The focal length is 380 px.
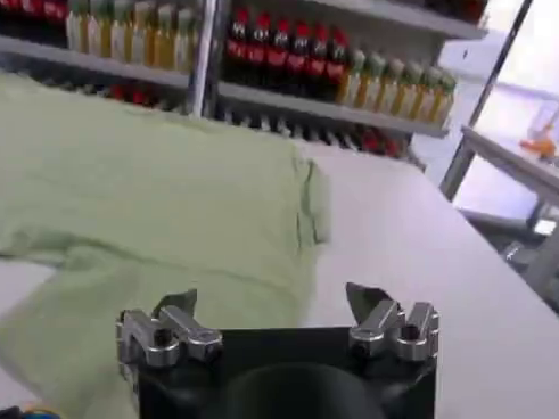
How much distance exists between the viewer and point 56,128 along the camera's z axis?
21.00 inches

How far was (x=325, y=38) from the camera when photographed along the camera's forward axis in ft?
4.42

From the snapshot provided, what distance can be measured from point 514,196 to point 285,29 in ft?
6.16

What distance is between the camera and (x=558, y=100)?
2113 millimetres

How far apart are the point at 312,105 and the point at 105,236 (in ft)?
3.83

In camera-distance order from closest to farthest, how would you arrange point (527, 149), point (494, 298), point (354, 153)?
point (494, 298) < point (354, 153) < point (527, 149)

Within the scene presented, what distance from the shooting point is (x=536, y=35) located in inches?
76.93

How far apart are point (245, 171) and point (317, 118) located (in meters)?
1.20

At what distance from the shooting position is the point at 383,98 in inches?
56.01

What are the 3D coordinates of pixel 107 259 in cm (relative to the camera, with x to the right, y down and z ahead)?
(-14.8, 4.3, 31.8)

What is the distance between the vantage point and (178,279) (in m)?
0.32

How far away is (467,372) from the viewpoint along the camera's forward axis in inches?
11.59

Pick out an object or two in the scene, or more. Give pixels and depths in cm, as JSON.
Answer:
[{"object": "green shirt", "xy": [103, 194], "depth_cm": 40.8}]

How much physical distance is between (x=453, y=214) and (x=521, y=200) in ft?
7.30

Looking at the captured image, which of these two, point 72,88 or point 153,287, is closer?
point 153,287

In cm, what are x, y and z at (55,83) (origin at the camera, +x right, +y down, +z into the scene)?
(-86.9, -48.6, 142.5)

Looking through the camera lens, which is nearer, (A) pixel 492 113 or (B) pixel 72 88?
(B) pixel 72 88

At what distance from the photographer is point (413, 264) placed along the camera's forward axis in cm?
42.2
